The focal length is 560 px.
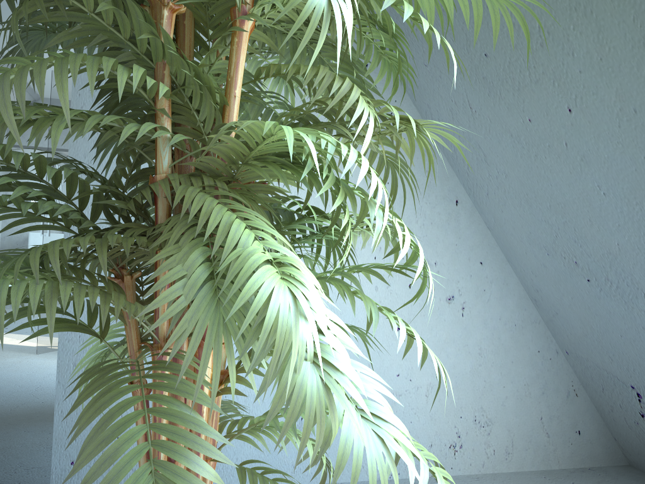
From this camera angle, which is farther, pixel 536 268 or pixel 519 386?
pixel 519 386

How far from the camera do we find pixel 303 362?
1.91ft

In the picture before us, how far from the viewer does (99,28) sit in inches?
30.8

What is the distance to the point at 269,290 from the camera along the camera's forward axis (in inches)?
21.6

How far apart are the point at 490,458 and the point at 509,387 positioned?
28 cm

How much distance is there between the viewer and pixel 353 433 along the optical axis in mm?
622

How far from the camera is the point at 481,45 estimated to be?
5.21ft

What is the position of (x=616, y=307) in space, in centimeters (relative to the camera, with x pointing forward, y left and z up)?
(178, -94, -21)

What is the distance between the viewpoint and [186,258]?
643 millimetres

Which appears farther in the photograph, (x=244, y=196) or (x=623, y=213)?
(x=623, y=213)

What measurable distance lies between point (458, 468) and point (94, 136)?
5.86ft

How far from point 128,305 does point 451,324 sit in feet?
5.38

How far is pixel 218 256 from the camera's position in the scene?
2.11ft

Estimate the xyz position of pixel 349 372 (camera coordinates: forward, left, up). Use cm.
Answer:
(59, -3, -14)

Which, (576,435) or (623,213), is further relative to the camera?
(576,435)

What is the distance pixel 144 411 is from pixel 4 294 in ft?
0.67

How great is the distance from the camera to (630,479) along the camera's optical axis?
2191mm

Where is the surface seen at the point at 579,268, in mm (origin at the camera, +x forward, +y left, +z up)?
(1822, -839, -85)

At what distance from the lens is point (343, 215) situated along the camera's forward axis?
38.8 inches

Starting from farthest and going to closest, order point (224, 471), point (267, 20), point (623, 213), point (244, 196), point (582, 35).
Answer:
point (224, 471) → point (623, 213) → point (582, 35) → point (267, 20) → point (244, 196)

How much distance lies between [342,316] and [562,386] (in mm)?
980

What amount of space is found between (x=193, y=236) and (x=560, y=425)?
2085 mm

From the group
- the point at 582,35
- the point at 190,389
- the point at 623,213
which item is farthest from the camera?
the point at 623,213
